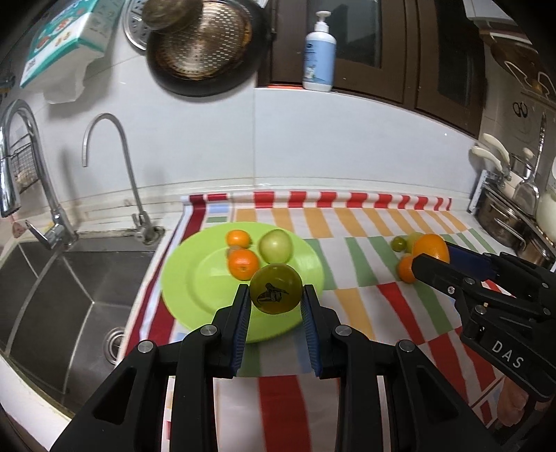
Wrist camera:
- the lime green plate at x=195, y=278 camera depth: 27.8 cm
- the dark green round fruit at x=276, y=289 depth: 10.6 cm
- shallower of the spot at x=349, y=314 and the pale green fruit at x=275, y=246: The spot at x=349, y=314
- far object the spot at x=366, y=117 vs the spot at x=194, y=70: The spot at x=366, y=117
- depth of the pump bottle at x=319, y=56: 28.9 cm
